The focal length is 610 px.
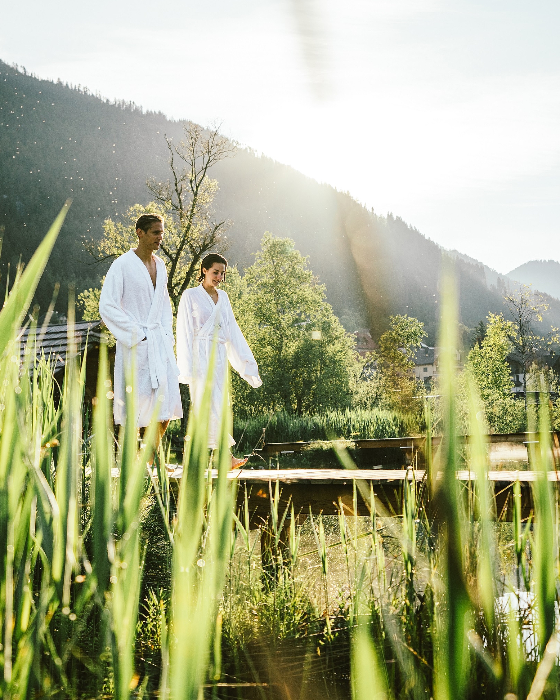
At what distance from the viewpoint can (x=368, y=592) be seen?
5.82ft

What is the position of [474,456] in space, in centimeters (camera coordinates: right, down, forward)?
(17, 9, 55)

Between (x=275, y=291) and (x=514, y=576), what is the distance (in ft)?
81.4

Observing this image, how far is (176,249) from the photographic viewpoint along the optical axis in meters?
23.3

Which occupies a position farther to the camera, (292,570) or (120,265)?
(120,265)

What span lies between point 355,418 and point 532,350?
68.1 ft

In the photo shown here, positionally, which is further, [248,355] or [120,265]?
[248,355]

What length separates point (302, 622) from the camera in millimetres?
2332

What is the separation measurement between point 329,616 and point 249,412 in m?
20.4

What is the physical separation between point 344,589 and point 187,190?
2274 cm

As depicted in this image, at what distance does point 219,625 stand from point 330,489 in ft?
7.12

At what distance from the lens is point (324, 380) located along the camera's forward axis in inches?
954

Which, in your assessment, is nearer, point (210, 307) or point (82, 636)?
point (82, 636)

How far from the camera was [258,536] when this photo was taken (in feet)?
10.6

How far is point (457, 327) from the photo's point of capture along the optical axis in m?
0.49

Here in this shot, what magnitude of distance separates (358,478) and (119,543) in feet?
7.10

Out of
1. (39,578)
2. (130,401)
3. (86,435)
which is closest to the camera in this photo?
(130,401)

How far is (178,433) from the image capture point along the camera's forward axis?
57.4ft

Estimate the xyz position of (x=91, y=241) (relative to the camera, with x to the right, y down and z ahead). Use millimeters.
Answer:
(-8518, -4881, 27165)

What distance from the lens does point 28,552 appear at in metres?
0.90

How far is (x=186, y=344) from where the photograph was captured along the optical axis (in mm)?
5384

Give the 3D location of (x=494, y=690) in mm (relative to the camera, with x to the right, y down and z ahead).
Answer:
(505, 802, 1446)

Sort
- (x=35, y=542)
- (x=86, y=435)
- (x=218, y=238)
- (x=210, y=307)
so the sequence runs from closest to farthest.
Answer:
1. (x=35, y=542)
2. (x=86, y=435)
3. (x=210, y=307)
4. (x=218, y=238)
